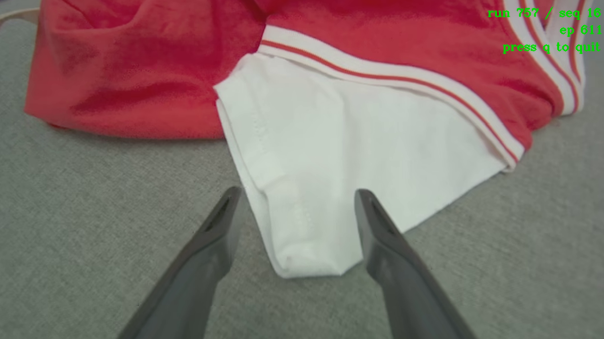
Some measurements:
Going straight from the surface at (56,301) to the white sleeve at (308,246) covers 103 mm.
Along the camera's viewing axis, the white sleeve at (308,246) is 108 mm out.
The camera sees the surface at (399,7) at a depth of 170 mm.
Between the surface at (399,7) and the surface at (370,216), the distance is 144 mm.
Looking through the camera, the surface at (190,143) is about 145 mm away.
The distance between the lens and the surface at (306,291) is 106 mm.
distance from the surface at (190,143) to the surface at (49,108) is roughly 73 mm
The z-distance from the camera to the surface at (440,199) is 123 mm.
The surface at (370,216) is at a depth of 90 mm.
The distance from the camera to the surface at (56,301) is 105 mm.
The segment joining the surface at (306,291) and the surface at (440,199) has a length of 71 mm.
